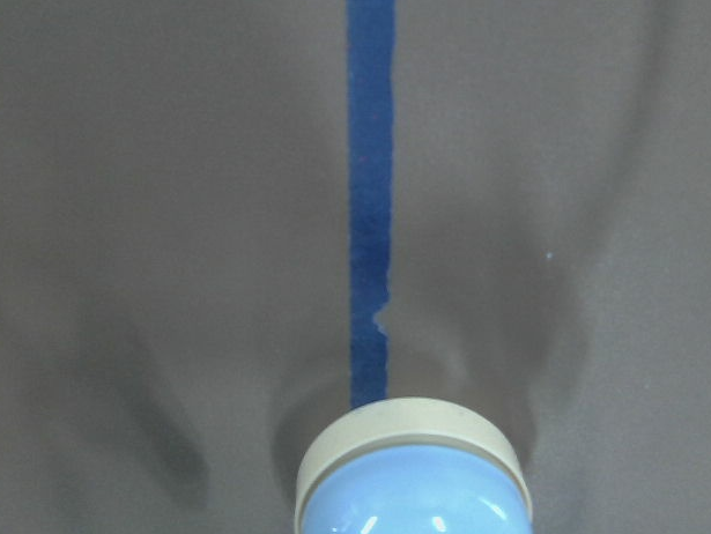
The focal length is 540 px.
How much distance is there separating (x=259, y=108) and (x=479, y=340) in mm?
77

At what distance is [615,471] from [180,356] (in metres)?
0.126

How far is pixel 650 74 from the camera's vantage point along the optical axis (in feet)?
0.366

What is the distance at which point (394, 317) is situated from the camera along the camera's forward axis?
134 millimetres

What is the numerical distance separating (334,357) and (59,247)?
0.071 meters

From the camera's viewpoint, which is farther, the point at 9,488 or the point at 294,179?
the point at 9,488

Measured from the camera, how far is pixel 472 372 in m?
0.141

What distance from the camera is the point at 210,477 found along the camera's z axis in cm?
15.5

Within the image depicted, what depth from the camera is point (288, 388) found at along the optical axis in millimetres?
143

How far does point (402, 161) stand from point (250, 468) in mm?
97

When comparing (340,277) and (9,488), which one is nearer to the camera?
(340,277)

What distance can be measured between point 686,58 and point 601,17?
20mm

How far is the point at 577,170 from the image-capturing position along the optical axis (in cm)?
12.0

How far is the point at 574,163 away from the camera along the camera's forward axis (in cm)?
11.9

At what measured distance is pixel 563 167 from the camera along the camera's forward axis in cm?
11.9

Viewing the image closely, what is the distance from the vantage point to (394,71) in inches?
4.39

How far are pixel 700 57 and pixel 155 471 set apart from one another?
170mm

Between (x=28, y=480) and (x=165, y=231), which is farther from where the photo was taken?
(x=28, y=480)

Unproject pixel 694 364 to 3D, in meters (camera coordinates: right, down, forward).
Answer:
(0.089, 0.026, 0.140)

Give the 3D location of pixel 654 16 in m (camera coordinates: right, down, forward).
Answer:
(0.060, -0.050, 0.107)

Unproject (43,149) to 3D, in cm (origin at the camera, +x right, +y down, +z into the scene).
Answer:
(-6.8, -2.6, 11.7)
